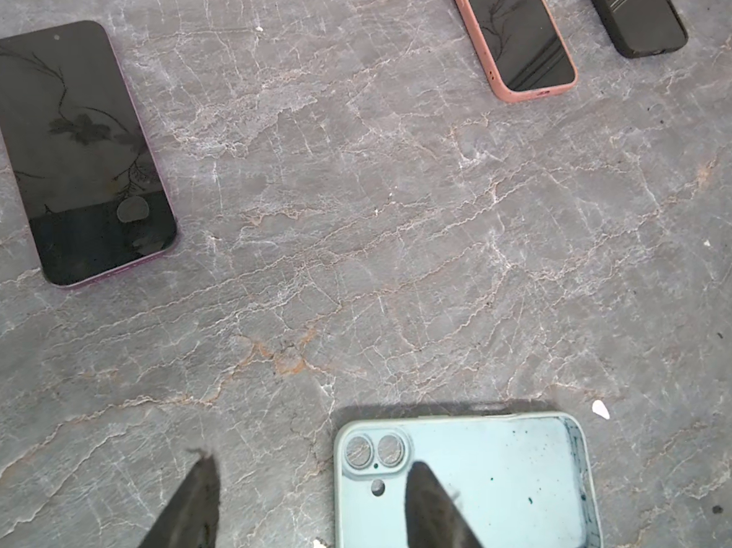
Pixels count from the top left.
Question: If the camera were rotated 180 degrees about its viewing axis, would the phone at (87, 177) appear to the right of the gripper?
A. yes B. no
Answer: A. yes

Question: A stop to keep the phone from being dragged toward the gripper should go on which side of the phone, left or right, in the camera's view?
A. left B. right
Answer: B. right

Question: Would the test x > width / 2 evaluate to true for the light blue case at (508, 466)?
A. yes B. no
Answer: A. yes

